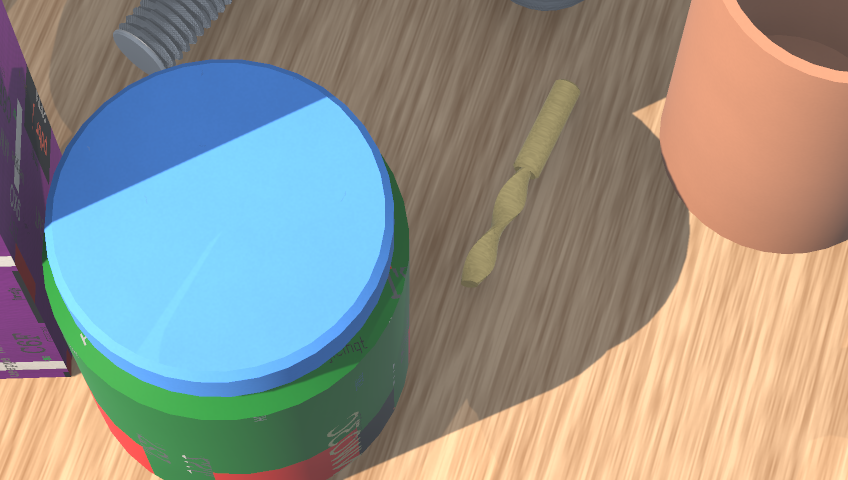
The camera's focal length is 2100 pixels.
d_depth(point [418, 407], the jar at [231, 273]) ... 9.4 centimeters.
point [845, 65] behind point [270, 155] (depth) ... 11.7 centimeters.
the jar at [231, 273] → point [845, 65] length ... 21.8 centimeters.
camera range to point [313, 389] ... 49.4 centimeters.
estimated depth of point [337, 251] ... 48.6 centimeters.
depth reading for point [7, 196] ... 49.1 centimeters.
